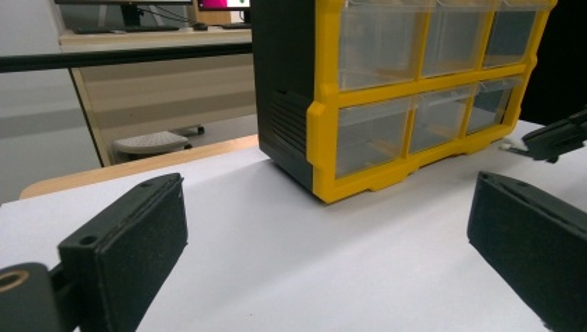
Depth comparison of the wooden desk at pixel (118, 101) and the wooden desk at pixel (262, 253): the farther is the wooden desk at pixel (118, 101).
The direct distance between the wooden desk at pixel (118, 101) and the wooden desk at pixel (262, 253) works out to 1.256 meters.
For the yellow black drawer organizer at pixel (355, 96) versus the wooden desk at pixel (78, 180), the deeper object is the wooden desk.
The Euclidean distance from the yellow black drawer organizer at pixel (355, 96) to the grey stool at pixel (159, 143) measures 1.281 meters.
